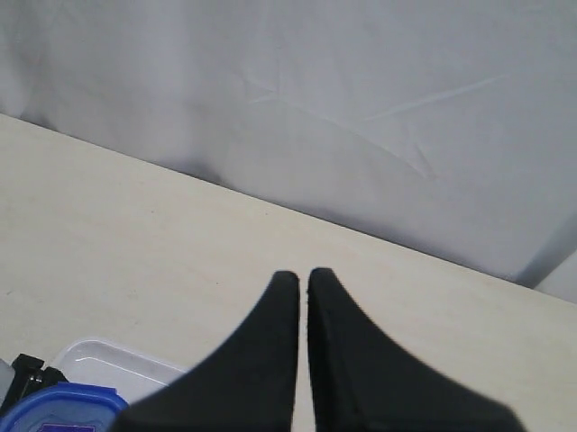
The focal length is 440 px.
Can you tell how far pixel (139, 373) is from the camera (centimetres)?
Depth: 47.9 centimetres.

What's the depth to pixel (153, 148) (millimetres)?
Looks like 728 millimetres.

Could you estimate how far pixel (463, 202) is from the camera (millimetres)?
It's roughly 655 millimetres from the lens.

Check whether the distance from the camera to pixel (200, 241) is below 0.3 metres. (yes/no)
No.

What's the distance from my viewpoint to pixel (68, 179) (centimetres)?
I'd say 66.4 centimetres.

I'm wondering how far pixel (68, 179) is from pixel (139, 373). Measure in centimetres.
The distance is about 32.9 centimetres.

